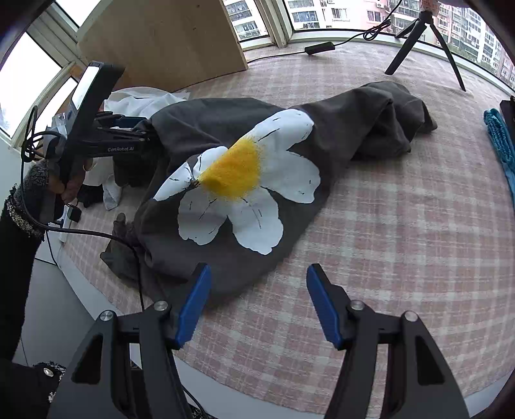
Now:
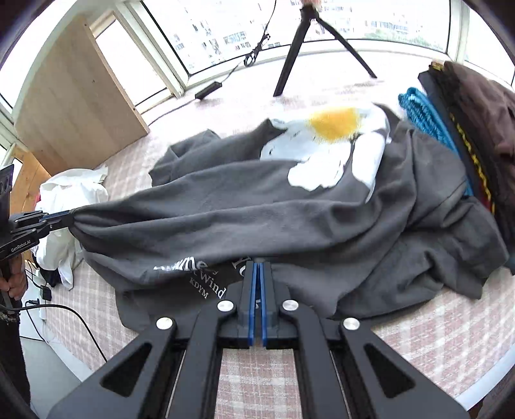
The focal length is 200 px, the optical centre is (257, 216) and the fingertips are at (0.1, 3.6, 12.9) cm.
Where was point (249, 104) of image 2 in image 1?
[361, 72]
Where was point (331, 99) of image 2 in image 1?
[432, 93]
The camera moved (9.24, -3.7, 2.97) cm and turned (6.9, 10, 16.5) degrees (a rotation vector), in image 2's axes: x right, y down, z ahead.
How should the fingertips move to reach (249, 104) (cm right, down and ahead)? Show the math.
In image 1: (361, 72)
Lens distortion: too large to triangulate
Estimated depth ≈ 27.8 cm
Right of the camera ≈ -1.3 cm
Down from the camera ≈ -17.5 cm
From the fingertips = (right, down, depth) - fingertips = (-1.3, -17.5, 27.8) - (0.1, 3.6, 12.9) = (-1.4, -21.1, 14.9) cm
Between the fingers? no
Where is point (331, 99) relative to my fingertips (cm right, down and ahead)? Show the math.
In image 1: (432, 93)
Lens distortion: too large to triangulate
Estimated depth ≈ 24.2 cm
Right of the camera ≈ 10.9 cm
Down from the camera ≈ -17.1 cm
From the fingertips = (right, down, depth) - fingertips = (10.9, -17.1, 24.2) - (0.1, 3.6, 12.9) = (10.8, -20.7, 11.3) cm
Between the fingers? no
